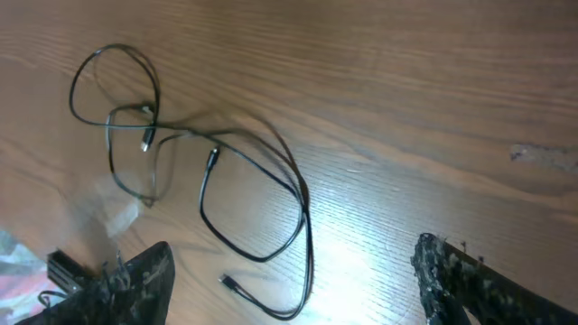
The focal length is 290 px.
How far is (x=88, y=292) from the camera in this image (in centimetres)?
6.4

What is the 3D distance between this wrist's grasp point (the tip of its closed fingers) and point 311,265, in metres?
0.271

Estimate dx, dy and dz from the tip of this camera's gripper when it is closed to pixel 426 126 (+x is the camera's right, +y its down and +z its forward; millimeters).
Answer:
(130, -67, 175)

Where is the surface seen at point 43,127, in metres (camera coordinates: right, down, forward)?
(-0.498, -0.069, 0.595)

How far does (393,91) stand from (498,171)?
114mm

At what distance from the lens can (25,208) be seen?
695 mm

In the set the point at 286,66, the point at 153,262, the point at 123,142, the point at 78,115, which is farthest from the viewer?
the point at 78,115

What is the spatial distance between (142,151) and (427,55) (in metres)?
0.414

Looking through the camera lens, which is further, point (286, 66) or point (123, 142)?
point (123, 142)

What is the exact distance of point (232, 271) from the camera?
0.410 metres

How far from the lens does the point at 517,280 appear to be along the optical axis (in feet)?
0.832

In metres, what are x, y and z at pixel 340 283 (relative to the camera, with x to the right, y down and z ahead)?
(0.062, 0.140, 0.334)

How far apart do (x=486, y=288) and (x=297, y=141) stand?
10.81 inches

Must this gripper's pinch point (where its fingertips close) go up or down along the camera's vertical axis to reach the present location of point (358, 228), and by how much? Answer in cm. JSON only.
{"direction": "down", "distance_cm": 3.8}

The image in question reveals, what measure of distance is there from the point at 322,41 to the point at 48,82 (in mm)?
563

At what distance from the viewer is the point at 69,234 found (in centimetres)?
61.3

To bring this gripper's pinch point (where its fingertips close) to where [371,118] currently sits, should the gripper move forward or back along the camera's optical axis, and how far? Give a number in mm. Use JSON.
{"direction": "forward", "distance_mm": 196}

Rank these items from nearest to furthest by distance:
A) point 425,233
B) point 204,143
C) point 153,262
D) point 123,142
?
point 153,262 < point 425,233 < point 204,143 < point 123,142

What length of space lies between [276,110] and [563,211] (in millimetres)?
274

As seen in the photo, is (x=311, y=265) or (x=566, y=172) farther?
(x=311, y=265)

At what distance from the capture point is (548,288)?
0.801 feet

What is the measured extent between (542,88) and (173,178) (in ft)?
1.416

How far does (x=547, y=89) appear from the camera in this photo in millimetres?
226

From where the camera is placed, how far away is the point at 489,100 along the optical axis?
24.4 cm

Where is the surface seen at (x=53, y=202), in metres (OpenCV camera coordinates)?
(-0.502, 0.090, 0.626)

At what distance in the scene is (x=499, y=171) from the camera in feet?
0.814
